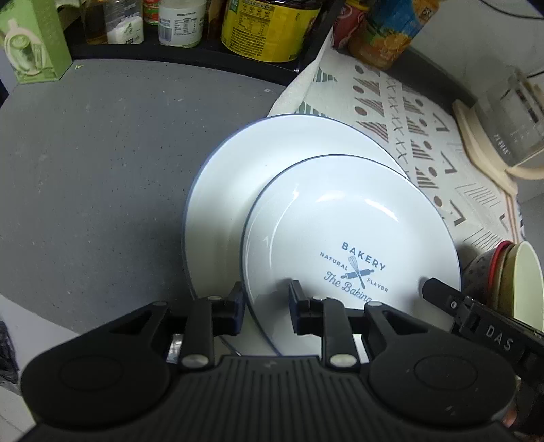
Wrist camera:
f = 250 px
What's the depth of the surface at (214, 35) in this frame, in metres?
Close to 0.237 m.
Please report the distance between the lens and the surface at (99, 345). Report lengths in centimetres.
I'd say 5.7 cm.
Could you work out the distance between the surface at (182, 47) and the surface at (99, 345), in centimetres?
Somewhere around 29.3 cm.
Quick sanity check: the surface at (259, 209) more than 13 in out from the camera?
no
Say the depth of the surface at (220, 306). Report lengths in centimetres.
Close to 10.2 cm.
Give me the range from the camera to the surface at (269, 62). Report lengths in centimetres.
Its depth is about 23.7 cm.
